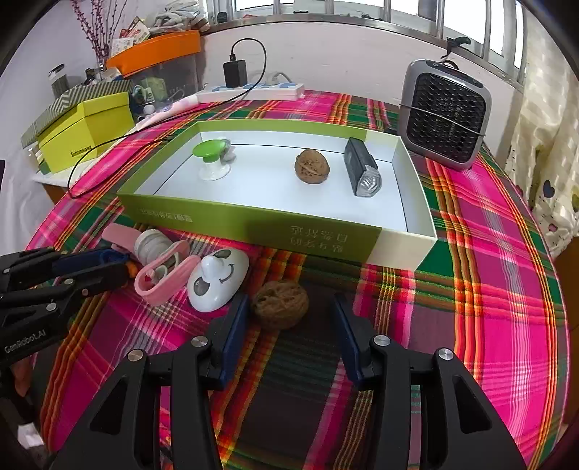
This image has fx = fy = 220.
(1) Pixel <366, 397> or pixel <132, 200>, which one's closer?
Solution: Pixel <366, 397>
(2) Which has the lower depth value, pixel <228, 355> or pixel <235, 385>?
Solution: Pixel <228, 355>
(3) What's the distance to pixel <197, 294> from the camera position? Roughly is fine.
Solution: 112 mm
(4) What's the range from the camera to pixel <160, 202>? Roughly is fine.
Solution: 138 mm
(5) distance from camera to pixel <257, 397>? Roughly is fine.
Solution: 92 mm
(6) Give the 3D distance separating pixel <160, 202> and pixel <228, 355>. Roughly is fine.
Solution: 117 mm
